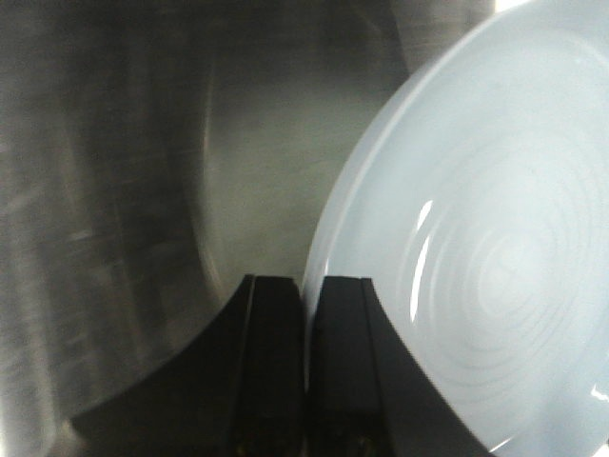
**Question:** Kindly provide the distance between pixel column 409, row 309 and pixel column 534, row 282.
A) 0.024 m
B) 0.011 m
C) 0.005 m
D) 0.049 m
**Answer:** D) 0.049 m

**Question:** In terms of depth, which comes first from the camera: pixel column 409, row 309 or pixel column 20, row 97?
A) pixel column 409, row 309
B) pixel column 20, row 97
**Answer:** A) pixel column 409, row 309

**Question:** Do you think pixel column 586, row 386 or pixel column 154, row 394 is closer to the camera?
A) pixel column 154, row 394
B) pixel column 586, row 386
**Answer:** A) pixel column 154, row 394

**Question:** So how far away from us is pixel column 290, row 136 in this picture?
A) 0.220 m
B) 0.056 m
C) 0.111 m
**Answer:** A) 0.220 m

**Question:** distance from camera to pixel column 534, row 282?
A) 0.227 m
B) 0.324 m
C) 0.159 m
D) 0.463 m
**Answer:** C) 0.159 m

